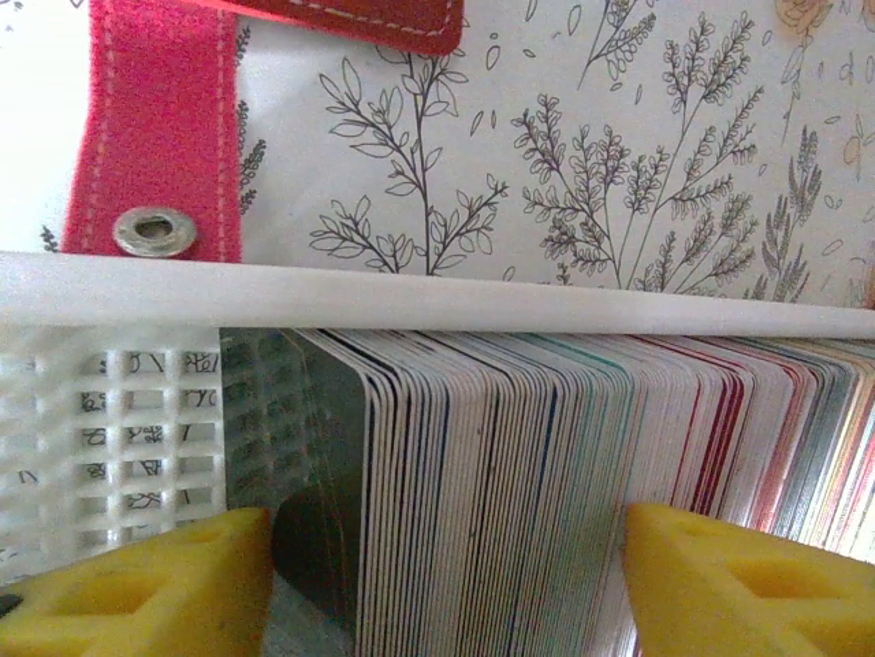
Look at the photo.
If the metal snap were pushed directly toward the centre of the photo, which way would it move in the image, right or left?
right
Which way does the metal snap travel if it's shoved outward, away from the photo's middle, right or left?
left
